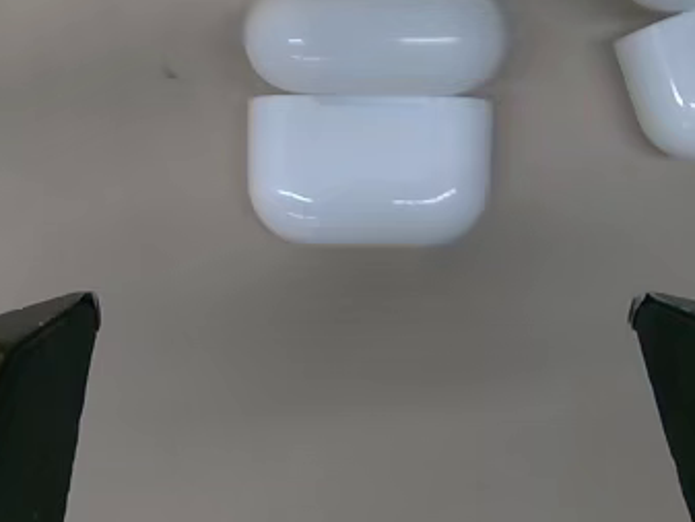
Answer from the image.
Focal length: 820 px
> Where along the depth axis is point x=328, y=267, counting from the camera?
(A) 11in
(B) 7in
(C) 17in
B
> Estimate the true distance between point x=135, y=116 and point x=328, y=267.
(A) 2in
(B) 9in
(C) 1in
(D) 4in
A
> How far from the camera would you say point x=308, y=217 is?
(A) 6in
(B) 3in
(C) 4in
A
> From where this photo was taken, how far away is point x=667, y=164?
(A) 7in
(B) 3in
A
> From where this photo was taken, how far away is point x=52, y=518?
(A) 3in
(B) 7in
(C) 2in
A
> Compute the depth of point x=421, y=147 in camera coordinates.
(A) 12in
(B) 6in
B
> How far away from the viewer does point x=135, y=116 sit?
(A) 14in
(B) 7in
B
